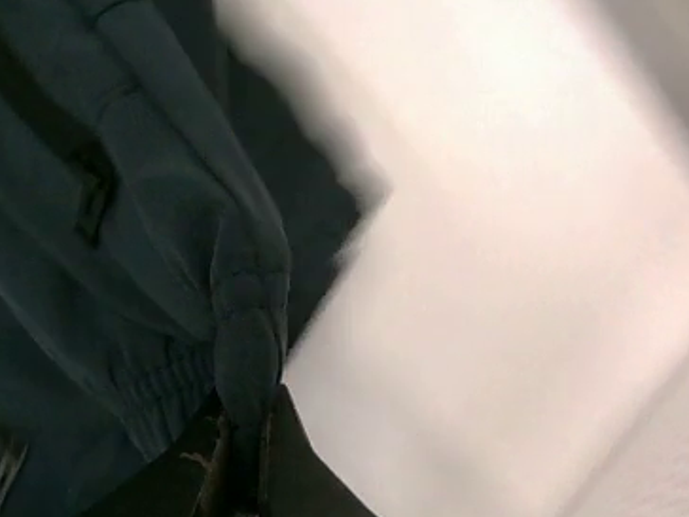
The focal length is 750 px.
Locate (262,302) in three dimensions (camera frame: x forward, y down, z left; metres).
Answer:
(0.147, 0.009, 0.017)

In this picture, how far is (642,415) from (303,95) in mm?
209

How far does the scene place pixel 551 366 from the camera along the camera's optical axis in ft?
1.097

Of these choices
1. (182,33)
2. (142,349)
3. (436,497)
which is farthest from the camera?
(436,497)

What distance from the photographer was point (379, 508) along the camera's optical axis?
0.991 ft

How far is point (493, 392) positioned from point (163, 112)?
19.8 cm

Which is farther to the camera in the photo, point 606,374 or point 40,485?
point 606,374

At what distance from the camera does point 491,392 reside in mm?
322

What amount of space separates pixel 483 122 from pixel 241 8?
109 millimetres

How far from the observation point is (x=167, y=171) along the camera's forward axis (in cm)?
17.0

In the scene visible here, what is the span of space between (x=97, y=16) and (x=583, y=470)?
0.893 ft

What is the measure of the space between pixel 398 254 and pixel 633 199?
0.394ft

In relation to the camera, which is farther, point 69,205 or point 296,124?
point 296,124

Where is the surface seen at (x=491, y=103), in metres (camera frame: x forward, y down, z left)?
(0.321, -0.064, -0.060)

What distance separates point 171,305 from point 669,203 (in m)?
0.264

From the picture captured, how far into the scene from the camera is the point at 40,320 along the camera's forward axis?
20.8 centimetres

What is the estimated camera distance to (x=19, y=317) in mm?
216

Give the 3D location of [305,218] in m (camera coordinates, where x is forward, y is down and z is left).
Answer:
(0.280, -0.014, 0.015)

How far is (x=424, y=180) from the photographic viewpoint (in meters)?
0.309

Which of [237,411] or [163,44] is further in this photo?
[163,44]

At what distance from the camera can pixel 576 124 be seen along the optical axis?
33.8 centimetres

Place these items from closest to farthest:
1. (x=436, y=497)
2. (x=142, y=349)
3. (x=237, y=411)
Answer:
(x=237, y=411)
(x=142, y=349)
(x=436, y=497)

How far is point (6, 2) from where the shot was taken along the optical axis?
0.208m
